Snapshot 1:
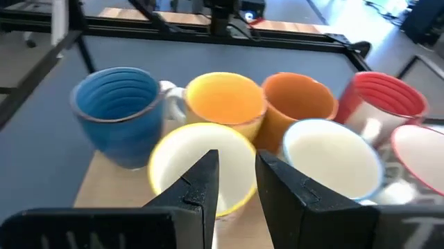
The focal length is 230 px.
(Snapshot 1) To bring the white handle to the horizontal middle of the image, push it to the left.
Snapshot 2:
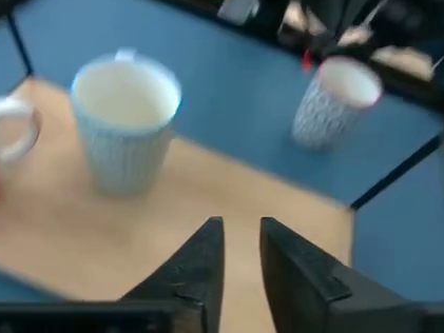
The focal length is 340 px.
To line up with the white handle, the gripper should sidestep left.
